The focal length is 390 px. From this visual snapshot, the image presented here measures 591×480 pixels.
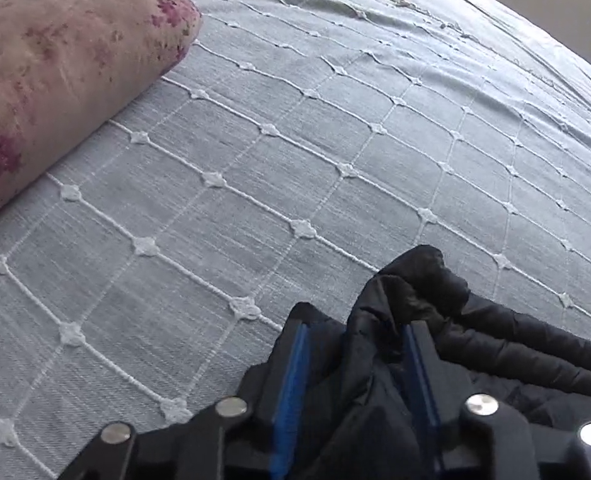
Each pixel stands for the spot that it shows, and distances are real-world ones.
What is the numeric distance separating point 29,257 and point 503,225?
1.139 ft

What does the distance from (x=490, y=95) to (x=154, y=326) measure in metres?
0.47

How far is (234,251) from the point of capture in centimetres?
22.4

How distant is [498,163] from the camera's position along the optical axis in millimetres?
346

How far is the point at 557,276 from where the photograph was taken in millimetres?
272

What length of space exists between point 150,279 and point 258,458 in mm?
153

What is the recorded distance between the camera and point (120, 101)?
25.5 centimetres

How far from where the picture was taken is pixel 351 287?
225 millimetres

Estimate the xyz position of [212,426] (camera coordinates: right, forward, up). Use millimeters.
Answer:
(-19, 75, -39)

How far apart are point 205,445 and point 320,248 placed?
17.5 centimetres

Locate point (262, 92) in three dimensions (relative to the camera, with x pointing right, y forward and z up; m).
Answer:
(-0.032, 0.320, 0.127)

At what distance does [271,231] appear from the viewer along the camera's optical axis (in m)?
0.24

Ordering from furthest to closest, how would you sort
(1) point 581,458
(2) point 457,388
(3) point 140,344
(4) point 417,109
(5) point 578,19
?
(5) point 578,19 → (4) point 417,109 → (3) point 140,344 → (2) point 457,388 → (1) point 581,458

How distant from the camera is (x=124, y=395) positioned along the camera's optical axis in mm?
164

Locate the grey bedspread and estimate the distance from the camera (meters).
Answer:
(307,143), 0.292 meters

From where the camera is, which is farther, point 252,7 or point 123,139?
point 252,7

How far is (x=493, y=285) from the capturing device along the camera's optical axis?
251mm

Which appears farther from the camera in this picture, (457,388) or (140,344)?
(140,344)

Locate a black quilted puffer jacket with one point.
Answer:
[546,364]
